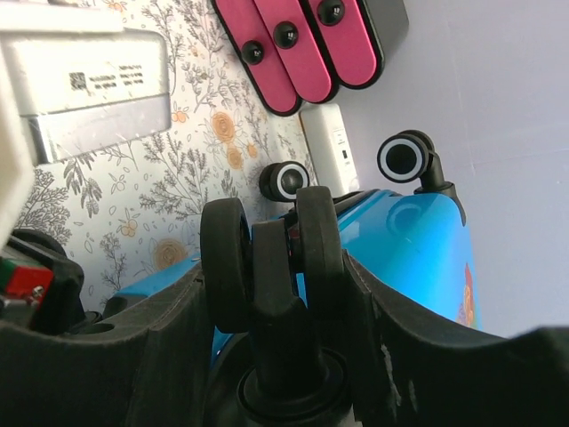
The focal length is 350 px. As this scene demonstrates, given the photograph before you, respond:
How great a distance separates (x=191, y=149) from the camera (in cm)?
39.5

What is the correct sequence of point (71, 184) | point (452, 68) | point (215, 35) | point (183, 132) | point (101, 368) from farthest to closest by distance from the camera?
1. point (452, 68)
2. point (215, 35)
3. point (183, 132)
4. point (71, 184)
5. point (101, 368)

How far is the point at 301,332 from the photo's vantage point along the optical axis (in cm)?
11.5

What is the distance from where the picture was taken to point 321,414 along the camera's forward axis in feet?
0.362

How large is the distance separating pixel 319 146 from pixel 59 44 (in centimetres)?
54.0

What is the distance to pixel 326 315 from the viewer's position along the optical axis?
12.0 centimetres

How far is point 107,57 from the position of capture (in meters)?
0.076

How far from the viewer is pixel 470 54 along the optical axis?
50.8 centimetres

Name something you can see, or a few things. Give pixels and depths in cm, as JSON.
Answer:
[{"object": "printed label", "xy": [111, 80], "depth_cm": 7.8}]

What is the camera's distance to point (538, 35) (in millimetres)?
462

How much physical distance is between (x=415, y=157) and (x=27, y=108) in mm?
363

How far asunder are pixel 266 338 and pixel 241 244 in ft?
0.108

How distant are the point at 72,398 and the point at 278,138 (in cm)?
51.3

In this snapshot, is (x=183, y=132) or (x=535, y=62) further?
(x=535, y=62)

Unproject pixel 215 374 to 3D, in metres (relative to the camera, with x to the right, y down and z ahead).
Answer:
(-0.025, 0.057, 0.125)

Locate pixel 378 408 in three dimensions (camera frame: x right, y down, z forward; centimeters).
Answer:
(2.1, 4.4, 8.0)

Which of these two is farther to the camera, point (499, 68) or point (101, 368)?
point (499, 68)

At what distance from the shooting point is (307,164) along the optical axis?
59.2 cm
